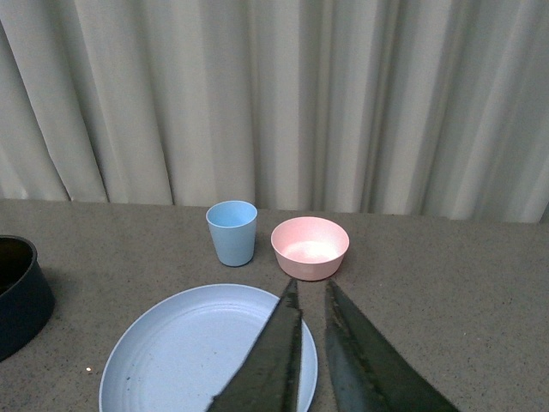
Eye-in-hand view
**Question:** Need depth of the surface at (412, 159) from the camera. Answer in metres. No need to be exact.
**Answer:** Looks like 0.62 metres.

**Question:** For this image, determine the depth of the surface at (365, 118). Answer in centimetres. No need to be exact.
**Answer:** Approximately 59 centimetres.

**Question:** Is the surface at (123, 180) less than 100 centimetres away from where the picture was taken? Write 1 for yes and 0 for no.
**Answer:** 1

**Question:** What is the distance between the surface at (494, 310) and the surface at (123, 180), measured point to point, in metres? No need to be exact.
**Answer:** That's roughly 0.67 metres.

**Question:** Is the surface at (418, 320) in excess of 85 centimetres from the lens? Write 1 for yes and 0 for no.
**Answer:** 0

